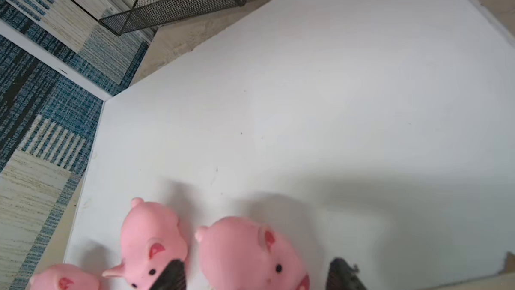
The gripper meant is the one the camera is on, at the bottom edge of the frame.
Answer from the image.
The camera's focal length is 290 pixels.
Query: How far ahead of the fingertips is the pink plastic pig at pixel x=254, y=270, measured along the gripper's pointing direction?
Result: 13 mm
